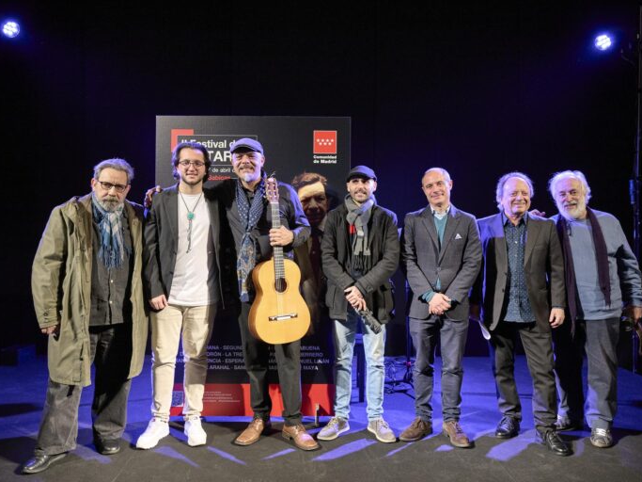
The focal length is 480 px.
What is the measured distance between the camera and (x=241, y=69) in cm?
572

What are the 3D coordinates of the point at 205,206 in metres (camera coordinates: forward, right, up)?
(3.24, -0.79, 0.23)

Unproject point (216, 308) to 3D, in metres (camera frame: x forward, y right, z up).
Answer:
(3.30, -0.72, -0.46)

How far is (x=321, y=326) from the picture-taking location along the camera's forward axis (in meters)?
3.73

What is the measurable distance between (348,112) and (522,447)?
400cm

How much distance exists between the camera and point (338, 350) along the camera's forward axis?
3.31 m

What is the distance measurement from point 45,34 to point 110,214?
13.4 feet

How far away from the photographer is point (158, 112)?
5.74m

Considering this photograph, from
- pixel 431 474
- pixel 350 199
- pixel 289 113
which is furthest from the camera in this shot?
pixel 289 113

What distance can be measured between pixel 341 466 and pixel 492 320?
137cm

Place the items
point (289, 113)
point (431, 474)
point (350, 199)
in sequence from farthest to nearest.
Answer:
point (289, 113) → point (350, 199) → point (431, 474)

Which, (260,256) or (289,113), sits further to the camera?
(289,113)

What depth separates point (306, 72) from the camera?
571 centimetres

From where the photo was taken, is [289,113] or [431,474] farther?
[289,113]

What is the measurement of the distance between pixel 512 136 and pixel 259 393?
14.5 ft

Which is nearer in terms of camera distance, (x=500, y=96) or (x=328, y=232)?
(x=328, y=232)

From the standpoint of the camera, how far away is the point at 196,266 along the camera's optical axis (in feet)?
10.5

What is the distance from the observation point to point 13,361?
17.6 feet

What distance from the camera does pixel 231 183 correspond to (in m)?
3.34

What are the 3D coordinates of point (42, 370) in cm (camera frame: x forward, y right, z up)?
(520, -304, -141)

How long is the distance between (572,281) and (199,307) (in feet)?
8.35

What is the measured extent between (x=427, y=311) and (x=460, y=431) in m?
0.86

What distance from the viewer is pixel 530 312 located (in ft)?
10.5
